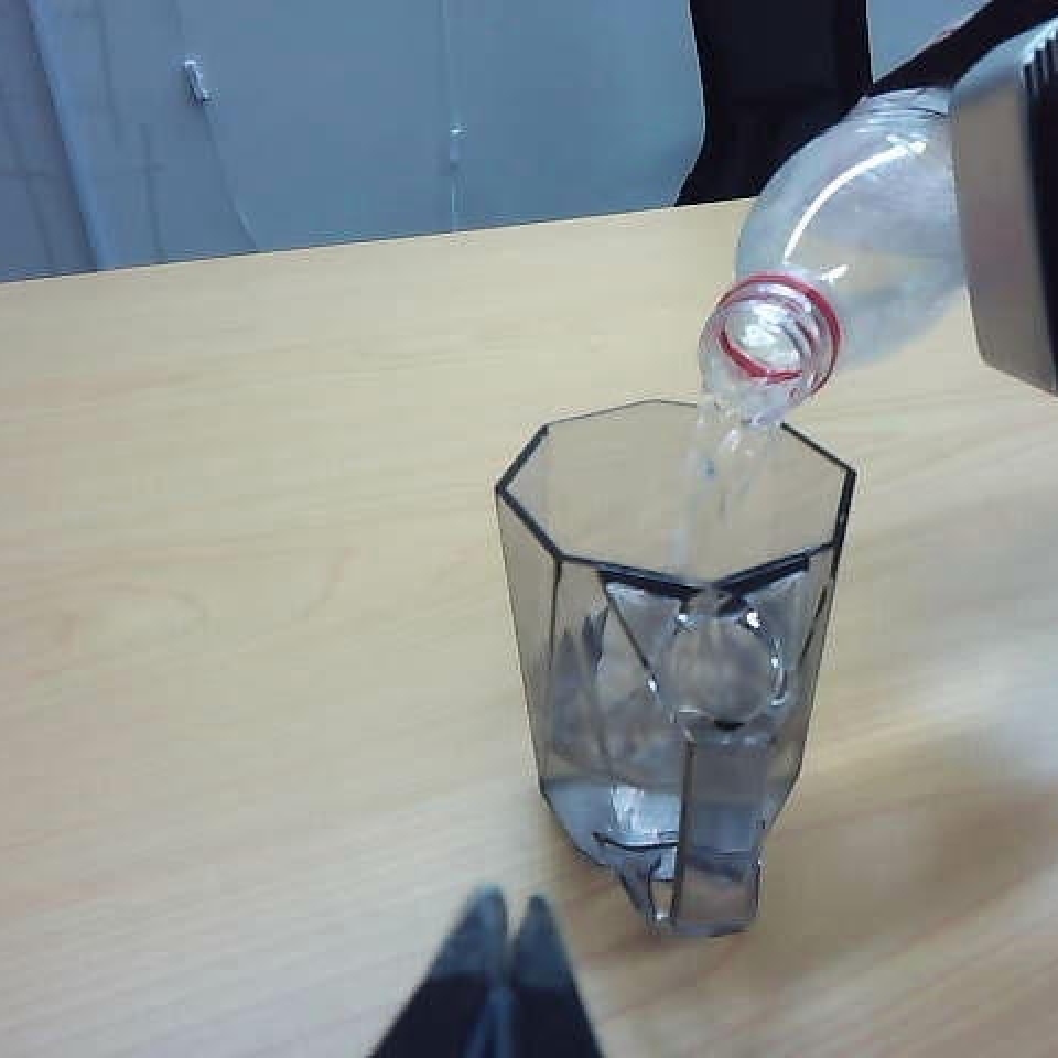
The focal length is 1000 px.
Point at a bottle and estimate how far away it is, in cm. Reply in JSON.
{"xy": [847, 243], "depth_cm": 24.6}
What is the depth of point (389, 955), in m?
0.241
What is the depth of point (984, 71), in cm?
20.8
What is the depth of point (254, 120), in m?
1.650
